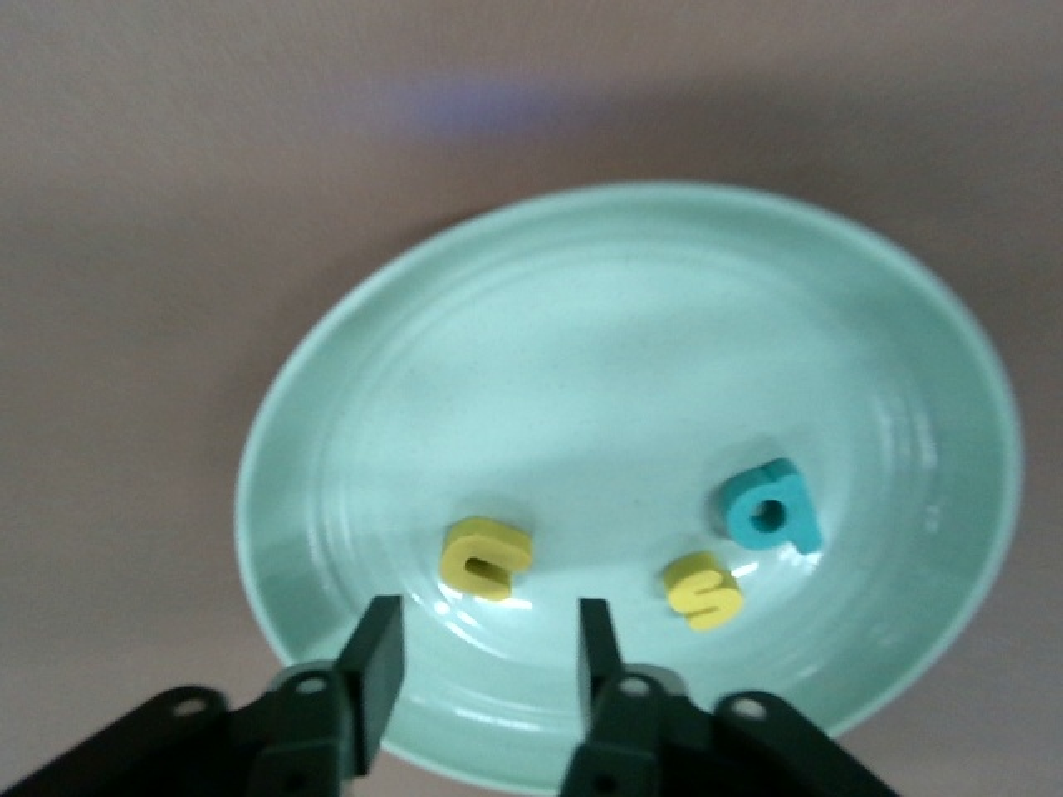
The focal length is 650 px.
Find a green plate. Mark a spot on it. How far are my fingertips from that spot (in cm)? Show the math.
Where the fingertips would meet: at (493, 635), depth ≈ 16.4 cm
Green plate: at (417, 382), depth ≈ 16.5 cm
Forward = object depth - fingertip depth = 16.5 - 16.4 = 0.1 cm
Right of the fingertips ≈ -1.9 cm
Down from the fingertips ≈ -6.4 cm
Total distance = √(forward² + right² + down²) = √(0.1² + (-1.9)² + (-6.4)²) = 6.7 cm
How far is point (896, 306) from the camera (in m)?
0.143
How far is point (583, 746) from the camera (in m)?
0.094
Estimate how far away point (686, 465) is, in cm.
17.9
